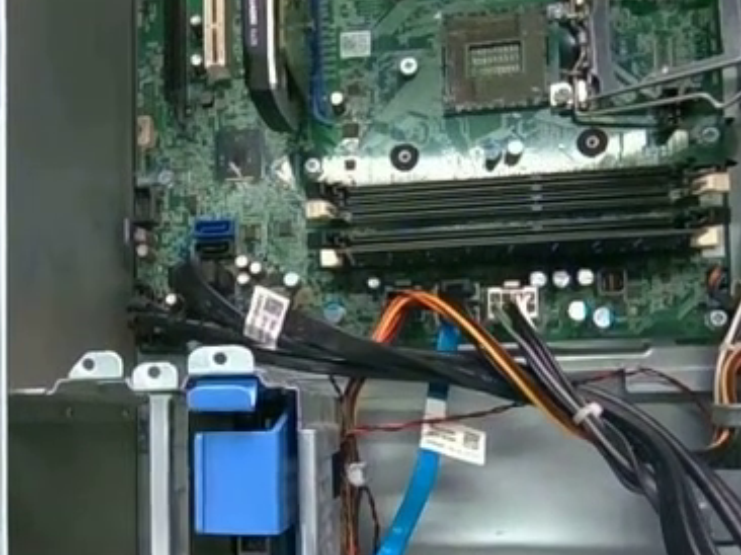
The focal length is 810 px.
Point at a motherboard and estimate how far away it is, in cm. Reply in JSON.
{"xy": [458, 92], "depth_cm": 33.7}
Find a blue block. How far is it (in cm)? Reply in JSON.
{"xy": [241, 470], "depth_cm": 20.6}
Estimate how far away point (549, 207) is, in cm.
31.9
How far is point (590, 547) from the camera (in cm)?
33.7
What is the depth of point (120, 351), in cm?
33.4
